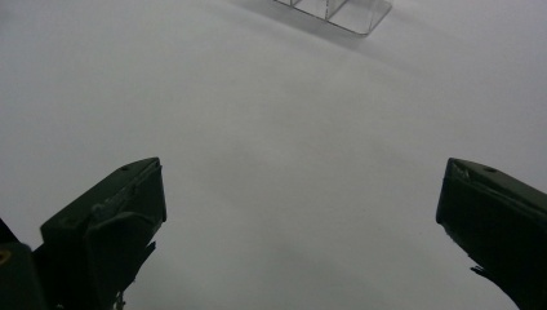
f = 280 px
How far is pixel <231, 213> from me, looking through this camera in centimetres? -> The image puts pixel <231, 213> at a depth of 19.2 cm.
is pixel <185, 72> closer than 20 cm to the camera
True or false? -> False
I need to know: is pixel <150, 292> nearer the camera than pixel <447, 193> is? True or false? -> False
Estimate the distance between the camera and pixel <449, 22>. Answer in centimetres. -> The distance from the camera to pixel <449, 22> is 26.2 cm.
Not the pixel distance, the real one: how far is pixel <34, 43> from pixel <285, 106> in centimetres? -> The direct distance between pixel <34, 43> and pixel <285, 106> works out to 28.3 cm.
Pixel <34, 43>: more than 60 cm from the lens or not? True or false? -> False
What is the direct line distance between pixel <231, 213> and pixel <449, 22> in centimetres? -> Measured point to point, pixel <231, 213> and pixel <449, 22> are 26.5 cm apart.
pixel <285, 106> further than 30 cm from cam
True or false? -> False
